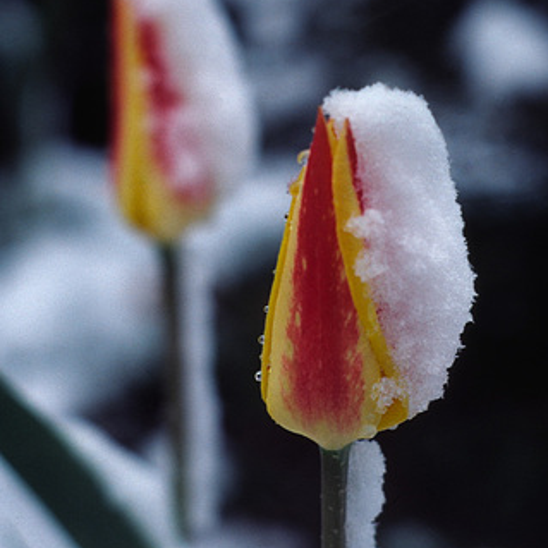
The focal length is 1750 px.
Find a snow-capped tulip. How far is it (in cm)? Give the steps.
Position in the image: (368, 274)
Edge pixels: (340, 445), (392, 91)
Size in pixels = sqrt((392 - 340)^2 + (445 - 91)^2) = 358 px
Real size ≈ 5.5 cm
Distance from the camera = focal length * real size / size in pixels = 1750 * 5.5 / 358 = 26.9 cm
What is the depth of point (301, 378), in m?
0.276
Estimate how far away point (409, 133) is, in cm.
27.4
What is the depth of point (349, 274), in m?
0.265
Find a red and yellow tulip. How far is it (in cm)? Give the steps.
Position in the image: (327, 310)
Edge pixels: (320, 110), (334, 447)
Size in pixels = sqrt((334 - 320)^2 + (447 - 110)^2) = 337 px
Real size ≈ 5.2 cm
Distance from the camera = focal length * real size / size in pixels = 1750 * 5.2 / 337 = 27.0 cm
